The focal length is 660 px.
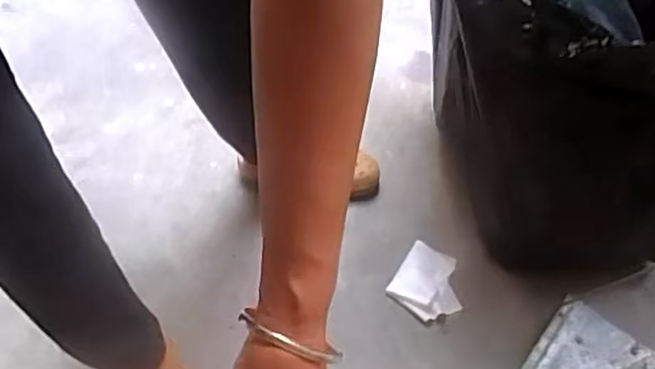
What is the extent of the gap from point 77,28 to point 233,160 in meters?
0.639

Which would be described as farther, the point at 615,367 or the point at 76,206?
the point at 615,367

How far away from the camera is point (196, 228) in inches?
41.74

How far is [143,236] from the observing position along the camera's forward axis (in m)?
1.053

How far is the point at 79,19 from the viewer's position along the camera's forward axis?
151.0cm

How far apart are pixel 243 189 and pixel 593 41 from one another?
57.8 centimetres

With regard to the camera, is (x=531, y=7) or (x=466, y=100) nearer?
(x=531, y=7)

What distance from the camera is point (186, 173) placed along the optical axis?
113.0 cm

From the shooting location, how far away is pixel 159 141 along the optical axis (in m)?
1.195

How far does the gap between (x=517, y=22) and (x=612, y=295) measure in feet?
1.400

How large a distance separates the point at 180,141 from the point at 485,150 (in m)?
0.562

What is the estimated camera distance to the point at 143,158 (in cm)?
117.0

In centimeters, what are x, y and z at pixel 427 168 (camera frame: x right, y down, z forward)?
(15.5, -2.4, 102.1)

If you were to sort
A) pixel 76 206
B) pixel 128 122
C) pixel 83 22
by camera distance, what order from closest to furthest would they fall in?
pixel 76 206 → pixel 128 122 → pixel 83 22

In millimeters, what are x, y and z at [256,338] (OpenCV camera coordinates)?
(-37, 80, 339)

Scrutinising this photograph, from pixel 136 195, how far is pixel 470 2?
25.73 inches

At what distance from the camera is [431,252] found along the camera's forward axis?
0.965 m

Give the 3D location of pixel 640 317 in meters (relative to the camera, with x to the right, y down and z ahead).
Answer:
(0.430, 0.183, 0.902)

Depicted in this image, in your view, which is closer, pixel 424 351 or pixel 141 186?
pixel 424 351

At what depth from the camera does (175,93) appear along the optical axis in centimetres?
126.3

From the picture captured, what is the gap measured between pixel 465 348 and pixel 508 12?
1.433ft

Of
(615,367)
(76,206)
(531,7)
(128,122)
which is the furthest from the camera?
(128,122)

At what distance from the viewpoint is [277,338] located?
1.104ft
